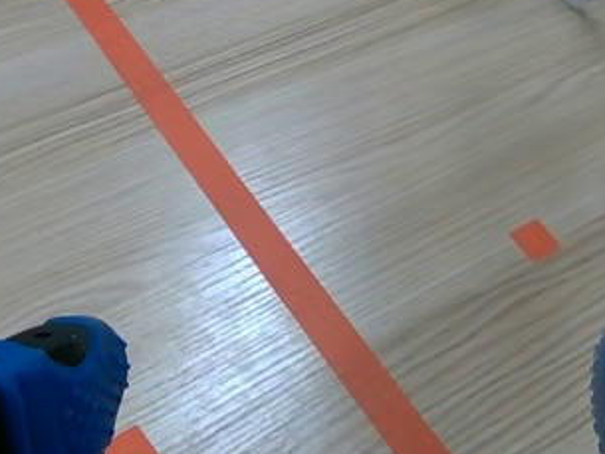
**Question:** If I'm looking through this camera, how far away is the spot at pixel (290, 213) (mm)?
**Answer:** approx. 383 mm

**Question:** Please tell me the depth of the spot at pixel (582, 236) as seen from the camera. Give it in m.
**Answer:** approx. 0.385 m

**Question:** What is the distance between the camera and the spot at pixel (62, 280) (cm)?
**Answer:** approx. 35.3 cm

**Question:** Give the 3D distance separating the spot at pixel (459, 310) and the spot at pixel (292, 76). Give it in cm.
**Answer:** approx. 16.6 cm

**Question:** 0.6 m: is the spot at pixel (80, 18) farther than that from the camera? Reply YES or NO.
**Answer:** NO

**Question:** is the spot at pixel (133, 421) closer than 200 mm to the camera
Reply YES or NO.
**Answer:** NO

